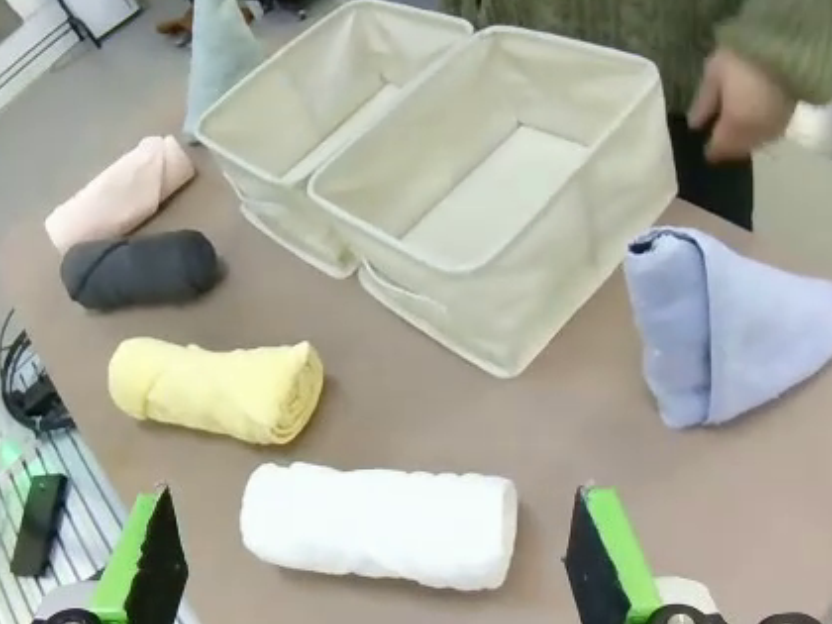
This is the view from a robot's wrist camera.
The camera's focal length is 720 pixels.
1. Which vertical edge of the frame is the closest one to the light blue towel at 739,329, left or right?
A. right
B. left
A
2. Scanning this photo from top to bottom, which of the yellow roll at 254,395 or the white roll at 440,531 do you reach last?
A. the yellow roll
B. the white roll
B
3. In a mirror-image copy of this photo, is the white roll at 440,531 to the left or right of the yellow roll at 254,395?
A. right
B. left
B
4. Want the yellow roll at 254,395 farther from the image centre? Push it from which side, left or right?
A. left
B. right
B
